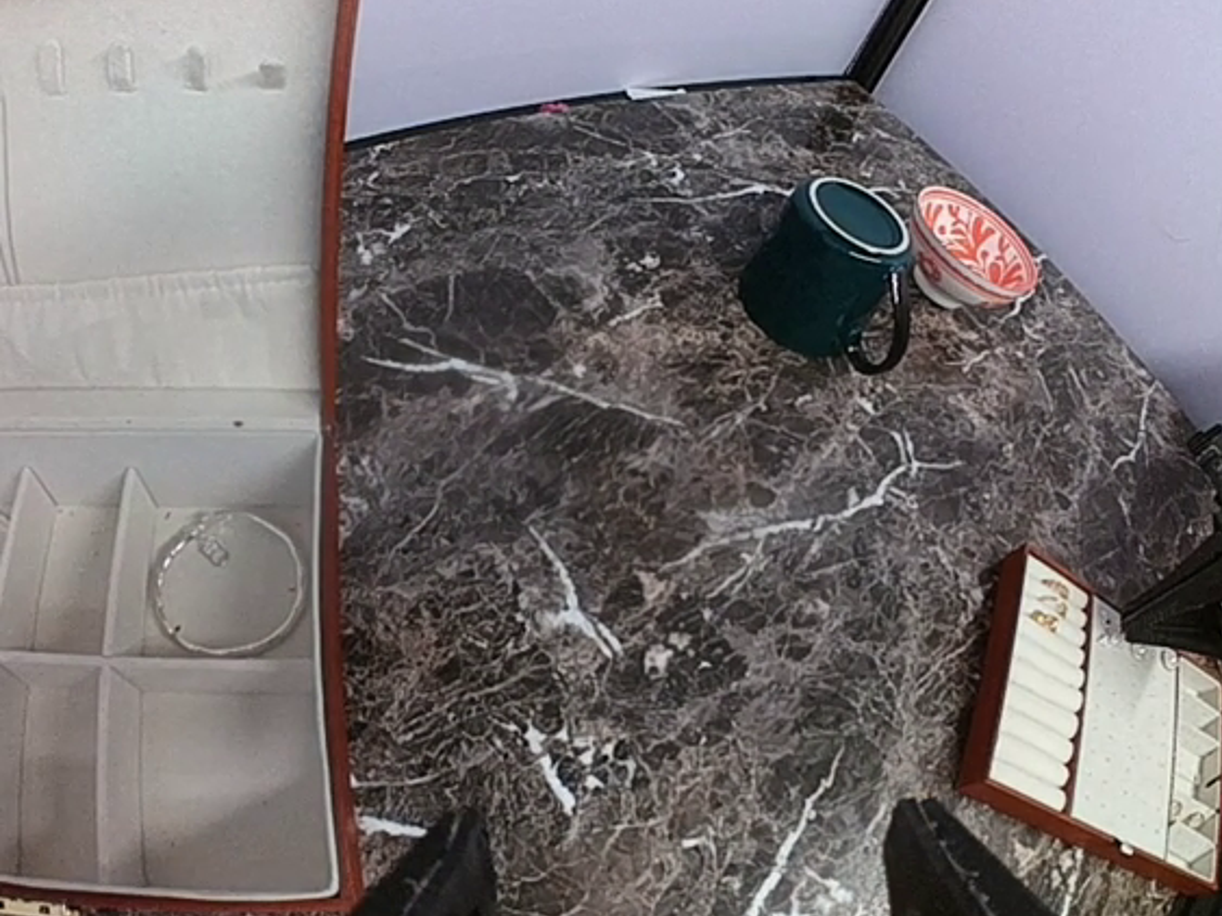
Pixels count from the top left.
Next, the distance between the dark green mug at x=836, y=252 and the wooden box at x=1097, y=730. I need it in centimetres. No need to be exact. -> about 31 cm
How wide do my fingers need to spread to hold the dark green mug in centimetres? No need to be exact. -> about 9 cm
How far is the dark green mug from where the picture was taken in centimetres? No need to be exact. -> about 41 cm
